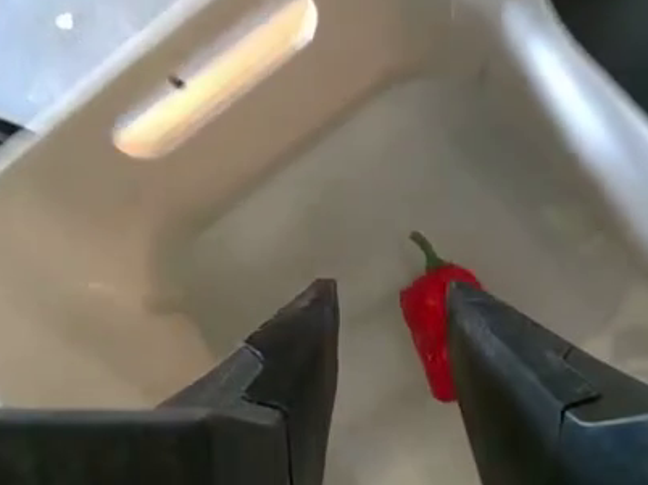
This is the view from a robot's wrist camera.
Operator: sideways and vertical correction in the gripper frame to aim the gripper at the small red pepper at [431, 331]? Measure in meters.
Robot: Right by 0.012 meters; down by 0.024 meters
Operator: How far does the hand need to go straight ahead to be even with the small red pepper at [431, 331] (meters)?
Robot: 0.029 meters
